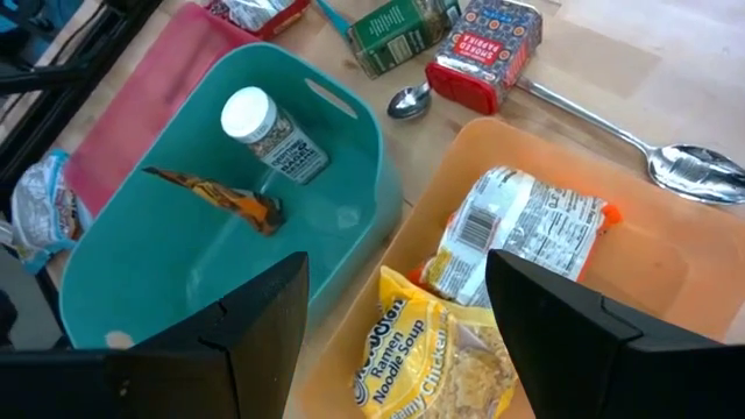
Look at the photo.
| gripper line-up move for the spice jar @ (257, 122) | Left: 9.7 cm, up: 1.4 cm. |
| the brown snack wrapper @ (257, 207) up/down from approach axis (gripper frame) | Down: 6.3 cm. |
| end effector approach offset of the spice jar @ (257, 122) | 19.9 cm. |
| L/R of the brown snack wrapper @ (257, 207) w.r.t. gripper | Left. |
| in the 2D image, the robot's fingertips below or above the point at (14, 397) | Above. |
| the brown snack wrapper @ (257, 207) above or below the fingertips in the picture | Above. |
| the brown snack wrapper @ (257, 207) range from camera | 33.7 cm. |
